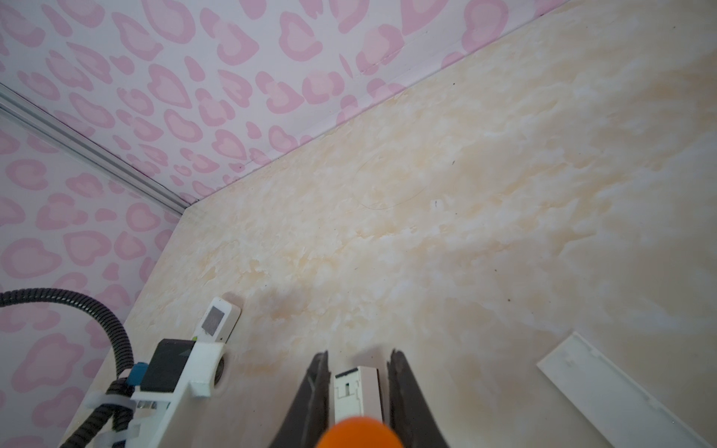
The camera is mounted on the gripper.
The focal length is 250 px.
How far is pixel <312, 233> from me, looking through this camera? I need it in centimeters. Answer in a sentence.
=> Pixel <312, 233> sits 33 cm from the camera.
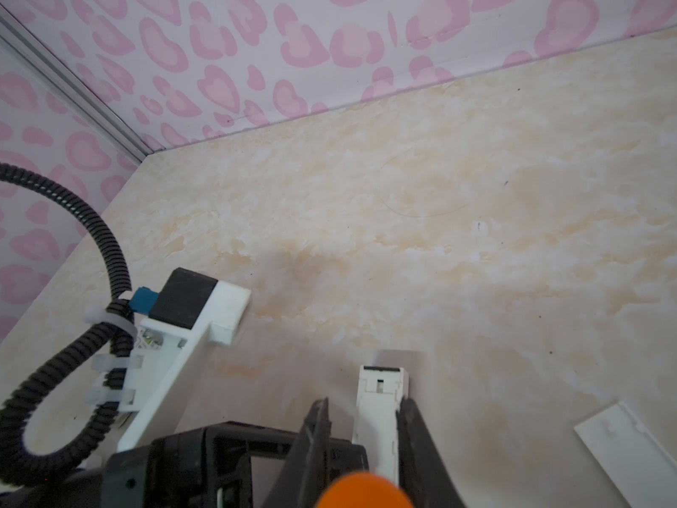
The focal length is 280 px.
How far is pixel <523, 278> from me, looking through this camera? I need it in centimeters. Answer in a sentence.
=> Pixel <523, 278> sits 19 cm from the camera.
